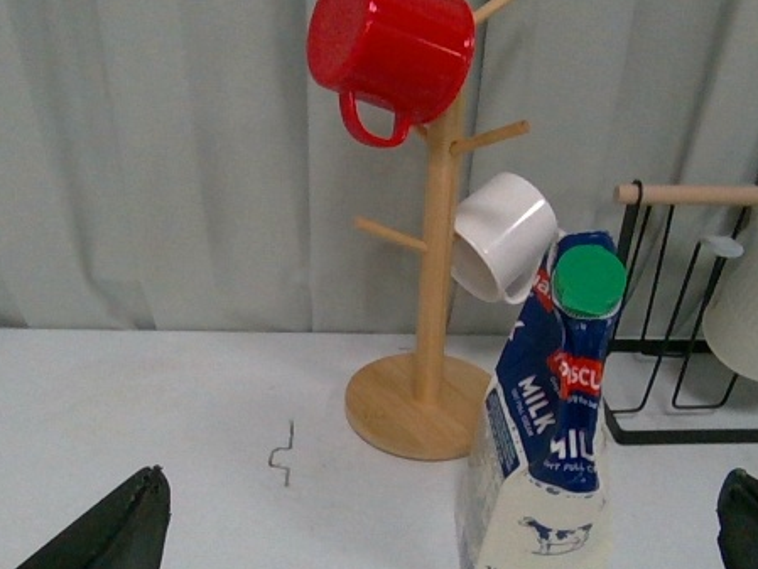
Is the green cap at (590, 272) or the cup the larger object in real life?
The cup.
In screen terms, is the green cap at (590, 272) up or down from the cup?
Down.
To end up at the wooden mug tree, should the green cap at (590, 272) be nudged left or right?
Left.
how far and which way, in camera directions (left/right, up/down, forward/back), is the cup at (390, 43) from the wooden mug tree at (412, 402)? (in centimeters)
2.2 centimetres left / 20.2 centimetres up / 17.4 centimetres back.
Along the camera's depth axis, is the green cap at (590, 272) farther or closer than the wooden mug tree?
Closer.
